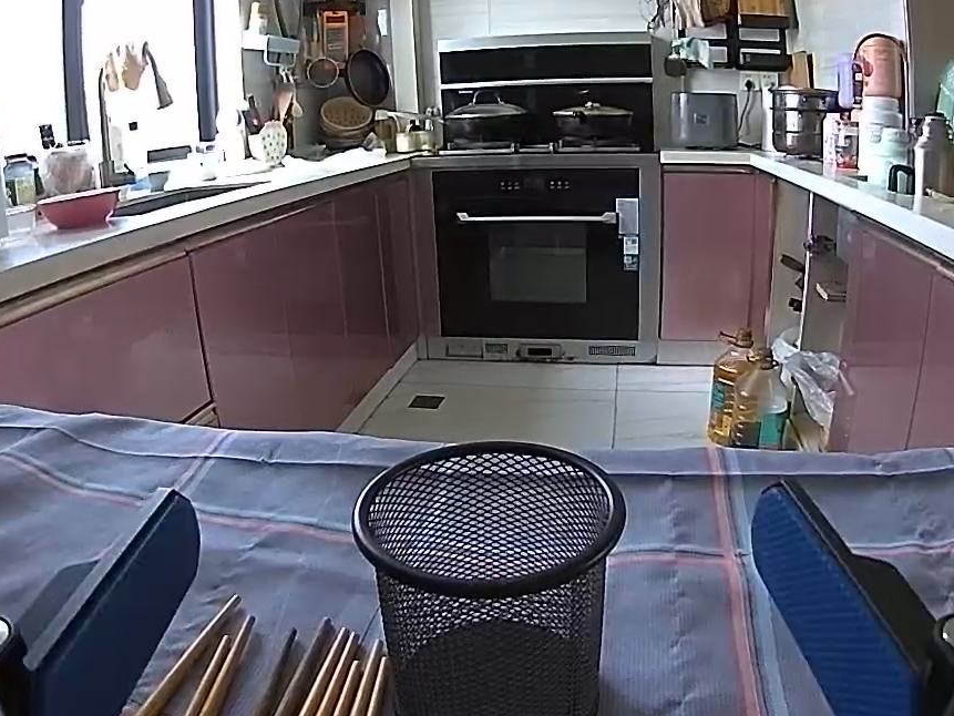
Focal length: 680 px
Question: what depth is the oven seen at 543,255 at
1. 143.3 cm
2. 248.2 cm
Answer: 2

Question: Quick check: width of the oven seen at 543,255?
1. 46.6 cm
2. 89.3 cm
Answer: 2

